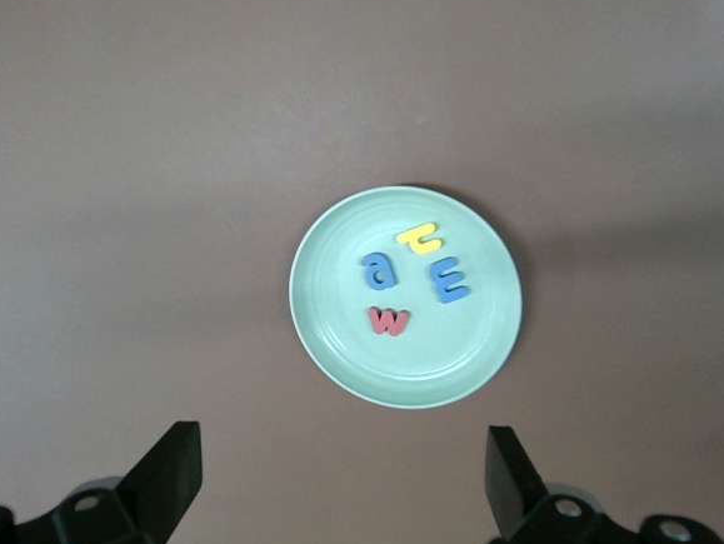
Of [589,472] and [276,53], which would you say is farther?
[589,472]

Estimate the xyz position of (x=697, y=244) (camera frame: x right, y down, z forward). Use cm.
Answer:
(26.2, -2.1, 36.8)

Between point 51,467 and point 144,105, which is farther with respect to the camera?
point 51,467

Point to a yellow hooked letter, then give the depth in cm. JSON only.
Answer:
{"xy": [418, 238], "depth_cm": 40.8}

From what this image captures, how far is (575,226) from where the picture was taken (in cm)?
38.6

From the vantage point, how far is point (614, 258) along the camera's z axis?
38.5 cm

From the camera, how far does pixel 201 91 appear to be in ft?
1.41

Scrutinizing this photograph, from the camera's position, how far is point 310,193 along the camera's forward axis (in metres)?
0.43

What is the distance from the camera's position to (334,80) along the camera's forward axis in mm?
400

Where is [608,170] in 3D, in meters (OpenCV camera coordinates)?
(0.191, -0.079, 0.369)

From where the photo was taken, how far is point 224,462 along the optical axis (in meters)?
0.54

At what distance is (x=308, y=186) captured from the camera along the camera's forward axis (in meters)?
0.43

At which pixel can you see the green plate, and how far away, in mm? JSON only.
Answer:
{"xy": [472, 350], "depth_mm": 423}

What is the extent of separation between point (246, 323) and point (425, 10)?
1.055 feet

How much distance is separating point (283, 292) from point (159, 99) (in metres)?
0.21

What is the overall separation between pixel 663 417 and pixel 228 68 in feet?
1.58

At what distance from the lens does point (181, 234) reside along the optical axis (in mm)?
474

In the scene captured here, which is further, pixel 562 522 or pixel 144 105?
pixel 144 105

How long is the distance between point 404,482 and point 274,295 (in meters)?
0.23
